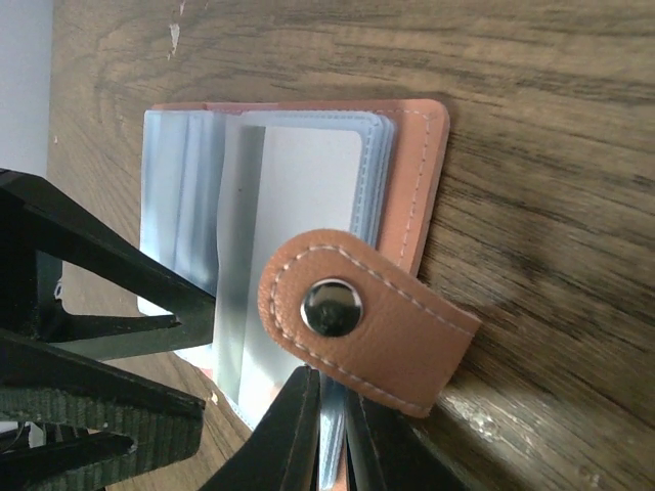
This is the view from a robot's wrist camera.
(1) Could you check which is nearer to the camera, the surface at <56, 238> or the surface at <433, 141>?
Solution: the surface at <433, 141>
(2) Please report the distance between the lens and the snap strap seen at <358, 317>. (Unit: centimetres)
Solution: 6.4 centimetres
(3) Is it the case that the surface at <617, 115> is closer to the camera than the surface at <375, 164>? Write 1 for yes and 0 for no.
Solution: 1
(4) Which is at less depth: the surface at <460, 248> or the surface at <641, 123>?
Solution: the surface at <641, 123>
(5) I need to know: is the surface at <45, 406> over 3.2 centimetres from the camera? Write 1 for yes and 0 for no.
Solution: 1
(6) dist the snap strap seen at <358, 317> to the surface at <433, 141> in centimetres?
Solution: 4.0 centimetres
